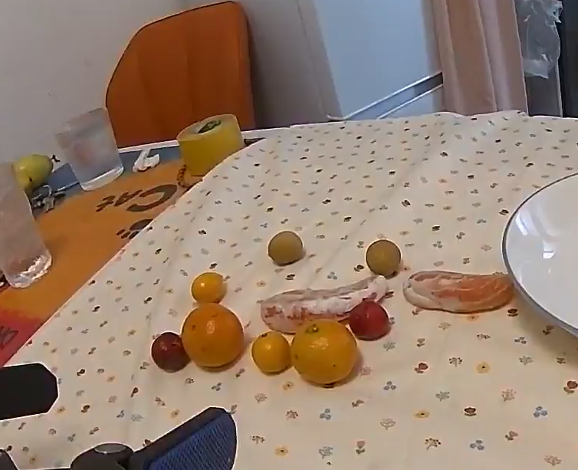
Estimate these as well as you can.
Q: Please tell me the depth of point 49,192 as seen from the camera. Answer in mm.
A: The camera is 853 mm from point 49,192.
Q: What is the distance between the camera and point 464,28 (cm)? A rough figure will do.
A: The camera is 126 cm from point 464,28.
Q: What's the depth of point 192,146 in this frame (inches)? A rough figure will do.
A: Looks like 27 in.
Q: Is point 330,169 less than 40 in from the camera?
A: Yes
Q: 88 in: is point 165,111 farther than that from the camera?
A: No
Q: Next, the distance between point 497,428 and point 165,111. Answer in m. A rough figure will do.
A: Just about 1.26 m.
